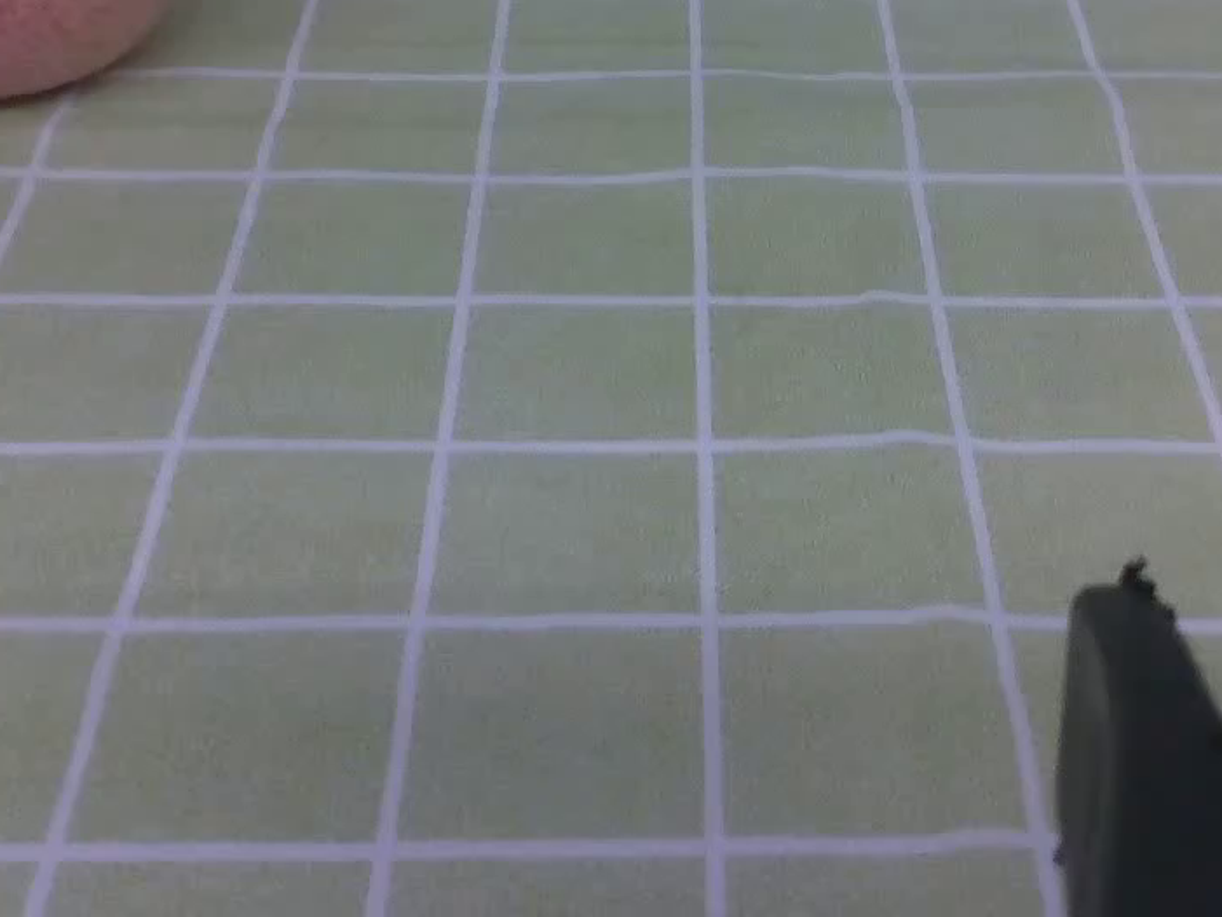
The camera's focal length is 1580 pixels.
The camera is 21 centimetres above the table.
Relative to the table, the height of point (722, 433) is 0 centimetres.
